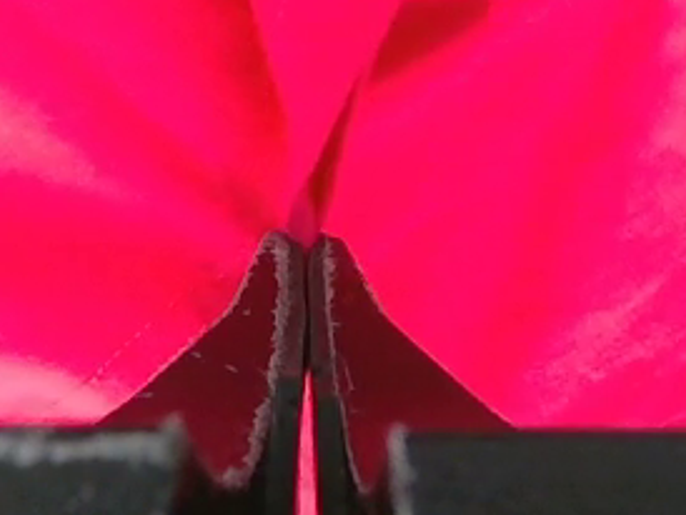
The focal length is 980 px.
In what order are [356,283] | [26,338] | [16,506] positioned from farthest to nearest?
1. [26,338]
2. [356,283]
3. [16,506]

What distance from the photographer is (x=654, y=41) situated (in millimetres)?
156

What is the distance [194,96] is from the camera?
167 mm

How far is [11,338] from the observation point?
0.191m

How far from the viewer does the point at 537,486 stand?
0.113ft

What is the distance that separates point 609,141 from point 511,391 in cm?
5.2

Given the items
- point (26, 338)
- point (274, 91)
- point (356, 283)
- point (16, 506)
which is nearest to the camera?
point (16, 506)

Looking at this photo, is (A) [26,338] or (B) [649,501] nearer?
(B) [649,501]

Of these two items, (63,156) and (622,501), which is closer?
(622,501)

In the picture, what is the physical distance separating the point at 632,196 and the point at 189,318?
0.274ft

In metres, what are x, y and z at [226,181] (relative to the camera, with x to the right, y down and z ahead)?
(-0.021, -0.014, 0.174)

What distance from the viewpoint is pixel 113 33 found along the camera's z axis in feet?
0.533

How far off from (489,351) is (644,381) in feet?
0.093

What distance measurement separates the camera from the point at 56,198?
0.180 meters

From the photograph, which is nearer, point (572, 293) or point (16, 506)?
point (16, 506)

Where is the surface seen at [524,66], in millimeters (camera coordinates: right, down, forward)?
(30, -32, 162)

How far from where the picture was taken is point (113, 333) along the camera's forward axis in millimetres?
189

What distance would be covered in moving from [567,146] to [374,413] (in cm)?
9.6

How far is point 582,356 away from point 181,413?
0.375 ft

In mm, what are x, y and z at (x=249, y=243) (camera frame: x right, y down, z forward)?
(-17, -3, 179)

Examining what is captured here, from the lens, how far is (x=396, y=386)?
0.303 ft

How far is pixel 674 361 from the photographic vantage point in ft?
0.592

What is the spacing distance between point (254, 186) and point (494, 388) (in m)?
0.060
